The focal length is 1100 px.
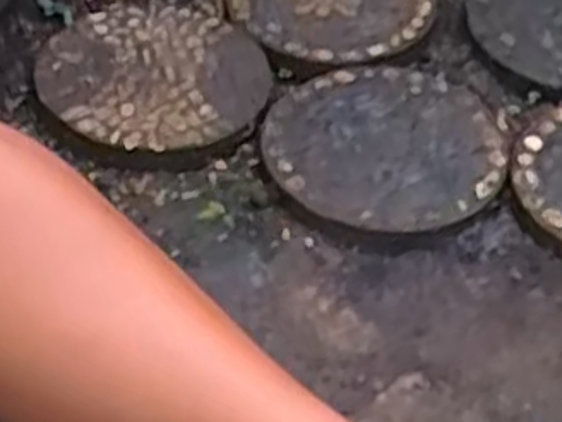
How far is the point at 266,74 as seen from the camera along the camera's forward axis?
3.875 feet

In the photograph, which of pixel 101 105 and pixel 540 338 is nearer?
pixel 540 338

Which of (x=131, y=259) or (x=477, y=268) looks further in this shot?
(x=477, y=268)

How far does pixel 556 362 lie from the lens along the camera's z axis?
0.979 m

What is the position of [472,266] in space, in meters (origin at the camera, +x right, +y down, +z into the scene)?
(0.177, 0.051, 1.039)

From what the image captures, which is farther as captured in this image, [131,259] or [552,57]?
[552,57]

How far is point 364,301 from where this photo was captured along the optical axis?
103.0cm

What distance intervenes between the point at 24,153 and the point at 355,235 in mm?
774

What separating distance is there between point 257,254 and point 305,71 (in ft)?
0.799

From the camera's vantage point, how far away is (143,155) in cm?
109.9

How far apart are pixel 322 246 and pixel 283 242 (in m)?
0.038

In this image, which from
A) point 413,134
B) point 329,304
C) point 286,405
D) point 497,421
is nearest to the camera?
point 286,405

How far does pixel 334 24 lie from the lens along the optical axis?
125.2 centimetres

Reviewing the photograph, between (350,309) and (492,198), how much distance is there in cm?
18.3

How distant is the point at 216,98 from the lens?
1.148m

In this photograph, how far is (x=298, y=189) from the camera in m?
1.059

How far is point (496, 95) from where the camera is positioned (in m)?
1.187

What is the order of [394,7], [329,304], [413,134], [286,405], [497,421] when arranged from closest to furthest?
1. [286,405]
2. [497,421]
3. [329,304]
4. [413,134]
5. [394,7]

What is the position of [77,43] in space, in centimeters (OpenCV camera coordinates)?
(-21.8, -17.9, 116.5)

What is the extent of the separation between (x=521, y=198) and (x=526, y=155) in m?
0.060

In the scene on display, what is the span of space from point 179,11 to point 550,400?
0.592 meters

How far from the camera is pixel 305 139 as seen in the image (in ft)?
3.680

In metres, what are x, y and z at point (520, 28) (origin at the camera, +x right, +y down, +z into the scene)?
(0.268, -0.206, 1.248)
